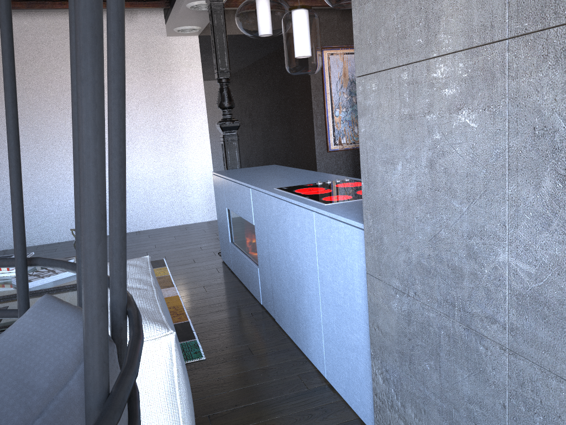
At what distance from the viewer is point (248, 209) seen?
10.9 feet

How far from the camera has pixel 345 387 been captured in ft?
6.90

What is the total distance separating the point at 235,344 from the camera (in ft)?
9.21

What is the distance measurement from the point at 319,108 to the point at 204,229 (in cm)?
242

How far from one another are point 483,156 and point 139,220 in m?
5.80

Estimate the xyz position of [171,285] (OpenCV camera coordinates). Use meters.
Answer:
(-0.90, 0.57, 3.96)

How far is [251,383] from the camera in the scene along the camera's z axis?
2.37m

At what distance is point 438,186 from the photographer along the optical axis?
1267mm

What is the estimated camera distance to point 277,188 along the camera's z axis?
2.88m

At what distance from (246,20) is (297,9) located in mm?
575

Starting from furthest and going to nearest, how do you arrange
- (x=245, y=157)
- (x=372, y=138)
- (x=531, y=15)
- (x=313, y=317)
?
(x=245, y=157) > (x=313, y=317) > (x=372, y=138) > (x=531, y=15)

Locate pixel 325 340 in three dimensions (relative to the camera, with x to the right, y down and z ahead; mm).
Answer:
(195, 572, 2257)

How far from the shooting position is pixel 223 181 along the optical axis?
13.3 ft

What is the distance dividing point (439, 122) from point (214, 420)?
1559 millimetres

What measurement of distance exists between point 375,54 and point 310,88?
18.3 ft

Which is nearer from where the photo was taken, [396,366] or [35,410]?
[35,410]

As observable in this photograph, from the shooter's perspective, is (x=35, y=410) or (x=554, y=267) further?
(x=554, y=267)

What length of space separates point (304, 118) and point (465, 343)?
20.6ft

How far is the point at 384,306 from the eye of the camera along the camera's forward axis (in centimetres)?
164

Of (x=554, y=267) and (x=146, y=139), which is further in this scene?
(x=146, y=139)

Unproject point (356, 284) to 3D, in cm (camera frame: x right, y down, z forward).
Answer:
(28, 26, 185)

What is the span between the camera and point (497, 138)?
3.44ft

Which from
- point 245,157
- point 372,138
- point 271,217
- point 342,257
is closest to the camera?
point 372,138
